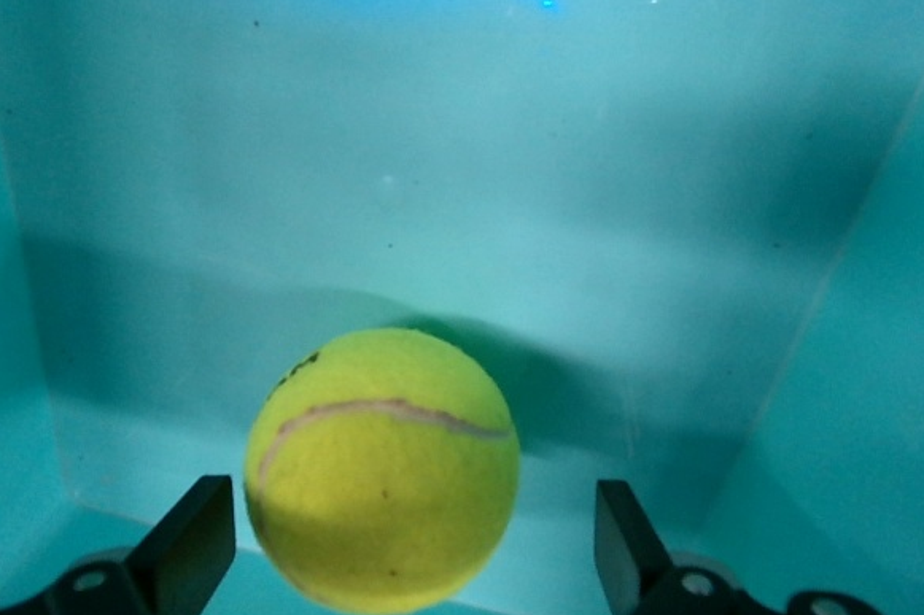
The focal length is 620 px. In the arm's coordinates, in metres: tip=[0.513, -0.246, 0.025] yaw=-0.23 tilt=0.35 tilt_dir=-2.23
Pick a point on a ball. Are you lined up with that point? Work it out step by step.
Ball: pixel (380, 490)
Where the gripper would land: (419, 493)
Error right in the image ≈ -0.002 m
Error up in the image ≈ 0.026 m
Image right, in the arm's axes = (cos(yaw), sin(yaw)) = (cos(-0.23), sin(-0.23)) = (0.974, -0.228)
Image up, in the arm's axes = (-sin(yaw), cos(yaw)) = (0.228, 0.974)
Move = error right × image right + error up × image up = -0.002 × (0.974, -0.228) + 0.026 × (0.228, 0.974) = (0.004, 0.026) m
New position = tip + move = (0.513, -0.246) + (0.004, 0.026) = (0.517, -0.220) m
Distance to move = √(0.004² + 0.026²) = 0.026 m
Lined up (within 0.02 m)? 0.026 ≥ 0.02, so no
